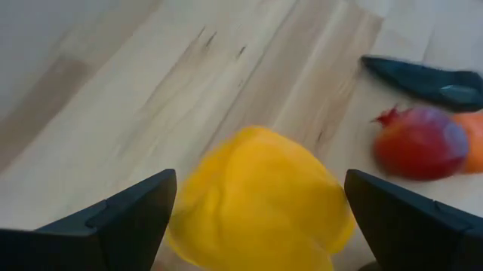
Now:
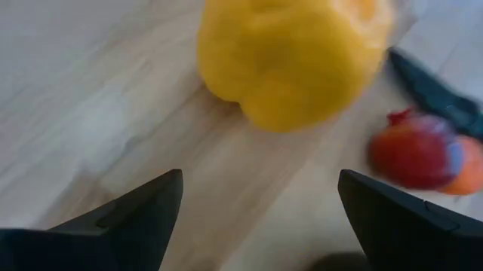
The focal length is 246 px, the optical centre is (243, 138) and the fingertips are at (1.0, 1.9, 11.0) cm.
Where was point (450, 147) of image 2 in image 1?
[447, 131]
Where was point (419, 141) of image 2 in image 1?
[414, 135]
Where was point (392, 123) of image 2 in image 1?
[384, 124]
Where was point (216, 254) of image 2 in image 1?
out of view
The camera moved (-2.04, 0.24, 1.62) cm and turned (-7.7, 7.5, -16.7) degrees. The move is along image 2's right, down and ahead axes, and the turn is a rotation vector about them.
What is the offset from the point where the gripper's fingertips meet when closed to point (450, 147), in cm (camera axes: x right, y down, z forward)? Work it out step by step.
Same point in image 1: (447, 131)
Lens distortion: small
With the camera's turn undone = (447, 131) rotated by (7.7, -7.5, 16.7) degrees = (396, 150)
Parallax in x = 396 - 450 = -54 px
Pixels from centre = 396 - 243 = 153 px
Depth = (focal length · move right - pixels from centre · move ahead) / parallax = (246 · (-2.04) - 153 · 1.62) / (-54) = (-501.84 - 247.86) / (-54) = -749.7 / (-54) = 13.9 cm
Right of the camera ≈ 11.9 cm
Down from the camera ≈ 0.6 cm
Offset = (right, down, depth) - fingertips = (11.9, 0.6, 13.9) - (1.0, 1.9, 11.0) = (10.9, -1.3, 2.9) cm
Would closing now pinch that exact spot? no
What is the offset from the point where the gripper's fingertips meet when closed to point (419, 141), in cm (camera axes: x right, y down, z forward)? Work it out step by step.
Same point in image 1: (414, 135)
Lens distortion: small
With the camera's turn undone = (414, 135) rotated by (7.7, -7.5, 16.7) degrees = (369, 145)
Parallax in x = 369 - 419 = -50 px
Pixels from centre = 369 - 243 = 126 px
Depth = (focal length · move right - pixels from centre · move ahead) / parallax = (246 · (-2.04) - 126 · 1.62) / (-50) = (-501.84 - 204.12) / (-50) = -705.96 / (-50) = 14.1 cm
Right of the camera ≈ 10.3 cm
Down from the camera ≈ 0.2 cm
Offset = (right, down, depth) - fingertips = (10.3, 0.2, 14.1) - (1.0, 1.9, 11.0) = (9.3, -1.7, 3.1) cm
Would closing now pinch that exact spot? no
